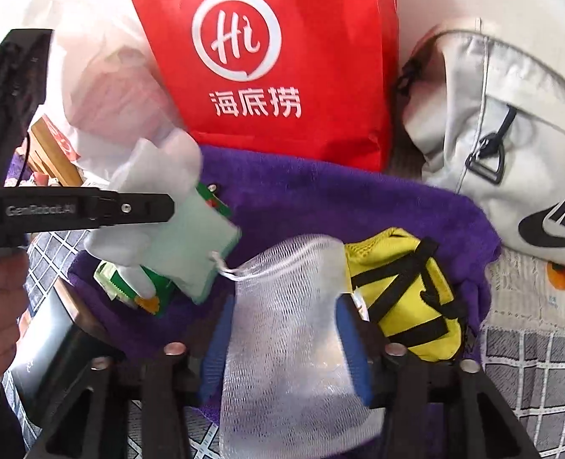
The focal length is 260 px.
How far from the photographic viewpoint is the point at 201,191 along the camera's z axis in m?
0.235

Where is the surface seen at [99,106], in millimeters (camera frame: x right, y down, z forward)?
(-213, -144, 223)

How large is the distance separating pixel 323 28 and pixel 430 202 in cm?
15.4

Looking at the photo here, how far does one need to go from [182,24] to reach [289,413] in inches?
11.44

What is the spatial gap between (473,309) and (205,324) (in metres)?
0.152

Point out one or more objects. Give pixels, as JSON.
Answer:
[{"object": "mesh bag", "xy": [284, 326]}]

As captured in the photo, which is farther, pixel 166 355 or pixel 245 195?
pixel 245 195

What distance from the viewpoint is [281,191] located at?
0.248 meters

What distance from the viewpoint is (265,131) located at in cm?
23.3

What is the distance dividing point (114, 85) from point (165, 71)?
0.074 metres

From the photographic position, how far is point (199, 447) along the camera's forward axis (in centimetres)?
12.5

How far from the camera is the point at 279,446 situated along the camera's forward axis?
8.7 centimetres

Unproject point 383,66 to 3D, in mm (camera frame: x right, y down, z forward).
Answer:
(71, -116, 148)

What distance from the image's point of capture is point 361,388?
6.8 centimetres

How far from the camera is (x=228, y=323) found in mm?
100

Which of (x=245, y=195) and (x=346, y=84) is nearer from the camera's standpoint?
(x=346, y=84)

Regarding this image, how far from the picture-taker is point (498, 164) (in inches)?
5.53

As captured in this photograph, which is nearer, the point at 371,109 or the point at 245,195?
the point at 371,109
